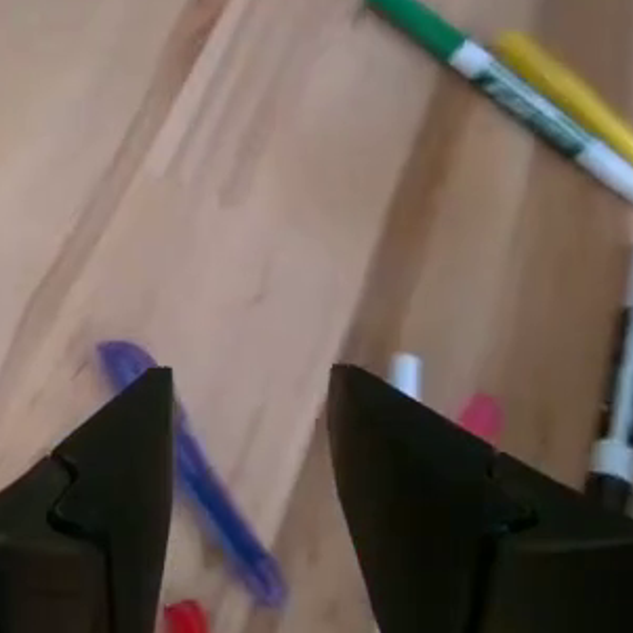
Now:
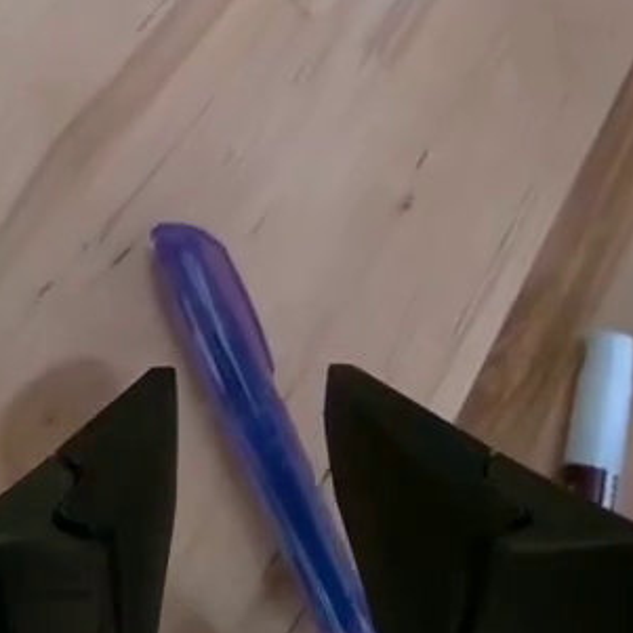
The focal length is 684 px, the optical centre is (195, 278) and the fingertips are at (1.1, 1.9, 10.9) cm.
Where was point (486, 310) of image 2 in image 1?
[322, 359]
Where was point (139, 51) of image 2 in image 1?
[73, 232]
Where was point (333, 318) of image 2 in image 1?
[221, 386]
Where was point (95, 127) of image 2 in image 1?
[53, 288]
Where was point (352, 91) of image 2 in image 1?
[214, 231]
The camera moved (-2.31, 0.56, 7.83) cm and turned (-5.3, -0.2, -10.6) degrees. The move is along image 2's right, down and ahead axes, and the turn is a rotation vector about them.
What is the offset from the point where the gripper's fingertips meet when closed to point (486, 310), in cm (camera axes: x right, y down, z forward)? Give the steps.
Same point in image 1: (322, 359)
Lens distortion: small
Without the rotation = (322, 359) rotated by (5.3, 0.2, 10.6) degrees = (312, 318)
Disparity in x = 312 − 486 = -174 px
Pixels from centre = 312 − 195 = 117 px
Depth = (focal length × move right − pixels from centre × move ahead) / disparity = (684 × (-2.31) − 117 × 7.83) / (-174) = (-1580.04 − 916.11) / (-174) = -2496.15 / (-174) = 14.3 cm
Right of the camera = (x − centre x) × depth / focal length = (486 − 195) × 14.3 / 684 = 6.1 cm
Down from the camera = (y − centre y) × depth / focal length = (310 − 278) × 14.3 / 684 = 0.7 cm
From the fingertips = (right, down, depth) − fingertips = (6.1, 0.7, 14.3) − (1.1, 1.9, 10.9) = (5.0, -1.2, 3.4) cm
Between the fingers? no
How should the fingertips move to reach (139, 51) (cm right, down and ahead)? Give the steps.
Same point in image 1: (73, 232)
Lens distortion: small
Without the rotation = (73, 232) rotated by (5.3, 0.2, 10.6) degrees = (91, 146)
Disparity in y = 146 − 51 = 95 px
Pixels from centre = 146 − 278 = -132 px
Depth = (focal length × move down − pixels from centre × move ahead) / disparity = (684 × 0.56 − (-132) × 7.83) / 95 = (383.04 − (-1033.56)) / 95 = 1416.6 / 95 = 14.9 cm
Right of the camera = (x − centre x) × depth / focal length = (139 − 195) × 14.9 / 684 = -1.2 cm
Down from the camera = (y − centre y) × depth / focal length = (51 − 278) × 14.9 / 684 = -4.9 cm
From the fingertips = (right, down, depth) − fingertips = (-1.2, -4.9, 14.9) − (1.1, 1.9, 10.9) = (-2.3, -6.8, 4.0) cm
Between the fingers? no
